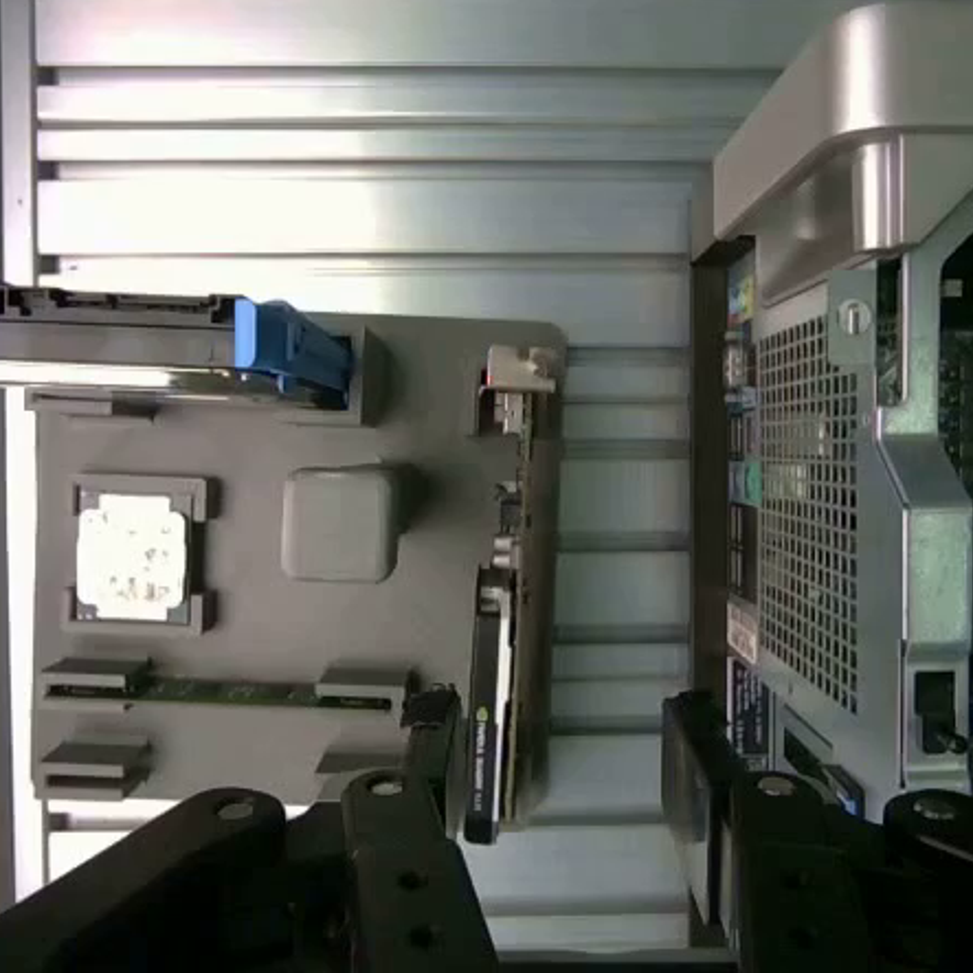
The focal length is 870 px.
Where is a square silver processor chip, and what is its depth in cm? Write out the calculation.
Position in the image: (132, 539)
Edge pixels: (132, 495), (132, 620)
Span in the image = 620 - 495 = 125 px
True span ≈ 5.0 cm
Distance = focal length × true span / span in the image = 870 × 5.0 / 125 = 34.8 cm
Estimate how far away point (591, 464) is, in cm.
37.0
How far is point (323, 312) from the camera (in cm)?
35.4
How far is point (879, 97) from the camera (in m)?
0.202
